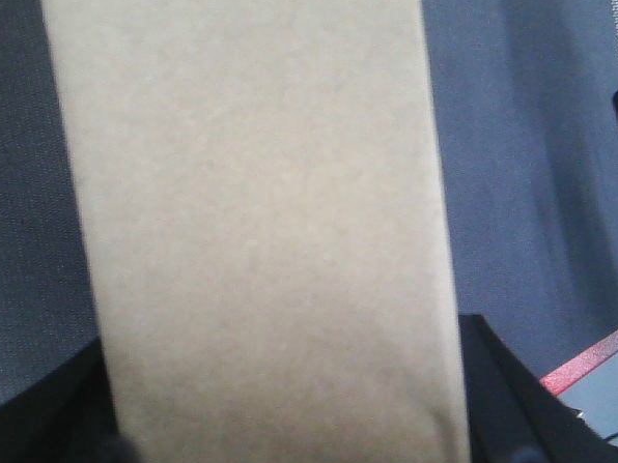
**Next, the distance between pixel (95,385) and the package located at (246,206).
[A] 1.5 in
[B] 2.5 in
[C] 4.1 in**
[A]

**How far into the scene is pixel (93,91), counting from the camera?
[A] 2.9 in
[B] 5.3 in**
[A]

**Hey, which is nearer the camera, the package located at (246,206) or pixel (558,128)?
[A] the package located at (246,206)
[B] pixel (558,128)**
[A]

**From pixel (394,137), how far is pixel (218,77)?**
1.1 in

